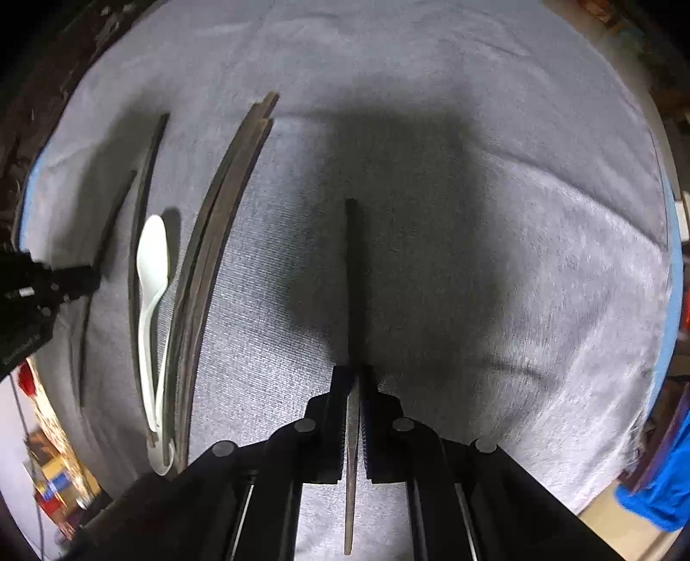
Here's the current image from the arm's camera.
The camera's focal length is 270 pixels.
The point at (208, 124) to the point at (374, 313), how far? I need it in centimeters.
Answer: 16.9 centimeters
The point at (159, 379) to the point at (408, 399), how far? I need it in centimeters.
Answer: 16.5 centimeters
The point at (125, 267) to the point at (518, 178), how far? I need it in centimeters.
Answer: 27.7 centimeters
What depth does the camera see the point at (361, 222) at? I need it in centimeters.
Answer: 13.2 centimeters
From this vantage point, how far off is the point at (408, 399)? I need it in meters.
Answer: 0.140 meters
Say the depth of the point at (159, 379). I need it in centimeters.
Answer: 14.4 centimeters
